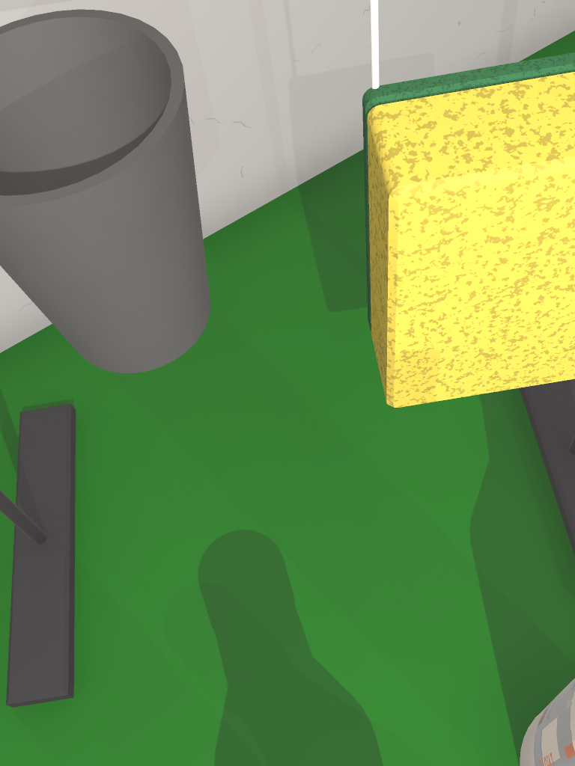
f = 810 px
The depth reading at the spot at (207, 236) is 20.9 inches.
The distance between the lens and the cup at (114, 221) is 7.1 inches.
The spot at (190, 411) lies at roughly 18.3 inches from the camera.
